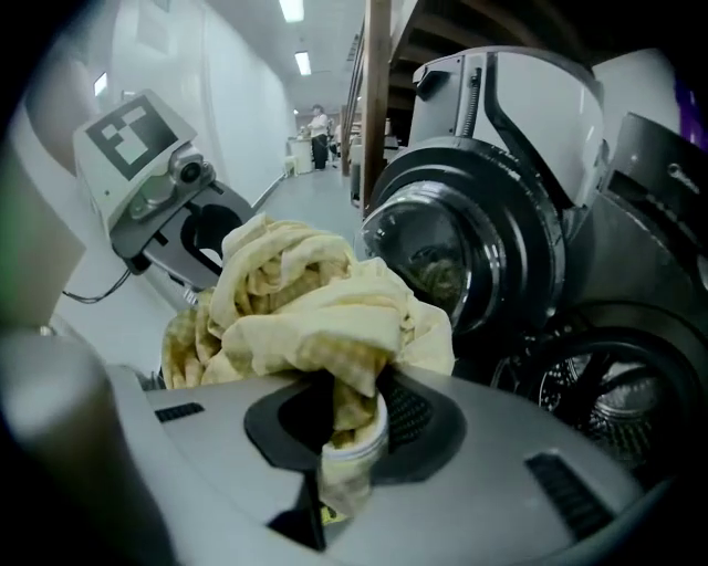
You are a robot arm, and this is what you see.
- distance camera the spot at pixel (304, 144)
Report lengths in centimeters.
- The spot at pixel (304, 144) is at a depth of 287.1 cm.
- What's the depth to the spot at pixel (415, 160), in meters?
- The spot at pixel (415, 160) is at a depth of 0.258 m.
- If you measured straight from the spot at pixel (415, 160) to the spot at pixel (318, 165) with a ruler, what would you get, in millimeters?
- A string stretched from the spot at pixel (415, 160) to the spot at pixel (318, 165) would measure 4043 mm.
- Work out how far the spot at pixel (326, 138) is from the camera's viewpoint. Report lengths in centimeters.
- The z-distance from the camera to the spot at pixel (326, 138) is 301.9 cm.
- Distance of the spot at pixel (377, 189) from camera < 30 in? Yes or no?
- Yes
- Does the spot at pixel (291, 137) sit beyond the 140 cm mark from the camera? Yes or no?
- Yes
